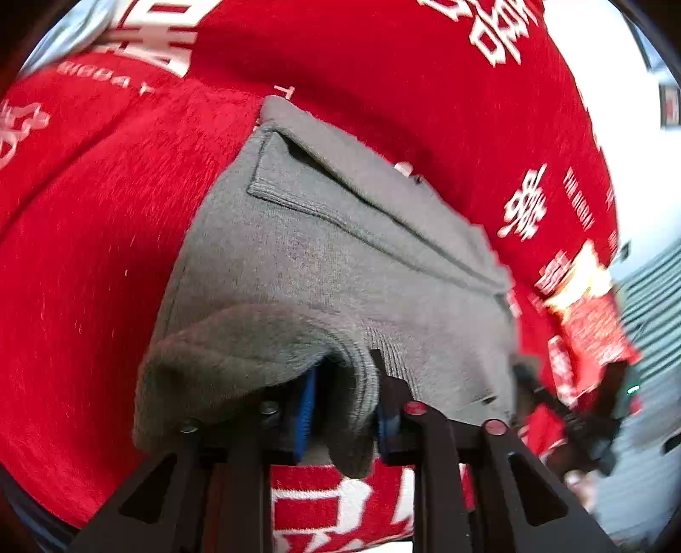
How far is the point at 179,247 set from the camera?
0.120 m

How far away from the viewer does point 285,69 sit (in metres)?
0.276

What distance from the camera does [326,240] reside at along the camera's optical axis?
0.179m

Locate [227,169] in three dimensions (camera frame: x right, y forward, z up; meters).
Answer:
(-0.075, 0.147, 0.079)

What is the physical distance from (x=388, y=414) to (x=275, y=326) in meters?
0.049

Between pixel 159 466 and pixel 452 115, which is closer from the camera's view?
pixel 159 466

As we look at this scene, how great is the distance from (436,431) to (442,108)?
450 mm

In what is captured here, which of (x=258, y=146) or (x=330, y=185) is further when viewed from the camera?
(x=330, y=185)

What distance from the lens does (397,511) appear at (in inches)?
5.10

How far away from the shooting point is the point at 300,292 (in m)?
0.146

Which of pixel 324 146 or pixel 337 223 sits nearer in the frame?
pixel 337 223

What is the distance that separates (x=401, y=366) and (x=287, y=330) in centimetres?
9.7

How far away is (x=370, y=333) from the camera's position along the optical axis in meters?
0.160

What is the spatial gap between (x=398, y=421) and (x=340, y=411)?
0.079ft

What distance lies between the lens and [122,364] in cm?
8.1

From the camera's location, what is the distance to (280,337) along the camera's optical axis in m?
0.089

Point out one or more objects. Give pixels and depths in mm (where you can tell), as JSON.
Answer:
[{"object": "grey garment", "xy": [324, 255], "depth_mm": 171}, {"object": "red blanket", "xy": [85, 255]}]

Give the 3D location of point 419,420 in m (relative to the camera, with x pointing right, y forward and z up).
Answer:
(0.023, 0.071, -0.040)
